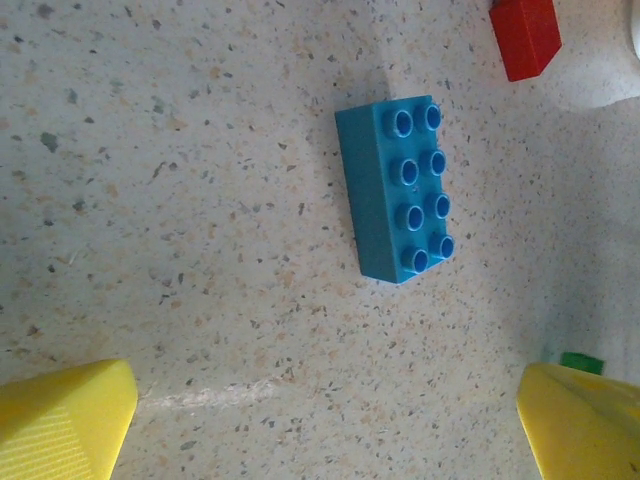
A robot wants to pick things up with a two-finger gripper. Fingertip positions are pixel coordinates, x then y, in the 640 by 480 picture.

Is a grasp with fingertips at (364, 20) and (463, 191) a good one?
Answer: No

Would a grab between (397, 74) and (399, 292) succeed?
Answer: Yes

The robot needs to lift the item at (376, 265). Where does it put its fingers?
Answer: [[362, 81], [400, 285]]

